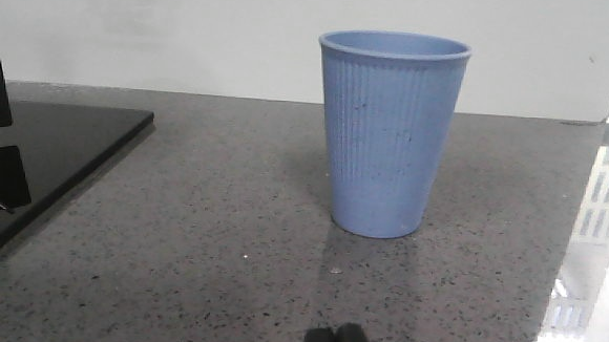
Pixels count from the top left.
<question>Does the light blue ribbed cup measure less than 6 in from side to side?</question>
<answer>yes</answer>
<question>Tell me how long the light blue ribbed cup is, end to end. (in inches) Just the number.</question>
<answer>4.8</answer>
<question>Depth of the light blue ribbed cup from the viewer? (in inches) Just the number.</question>
<answer>9.8</answer>
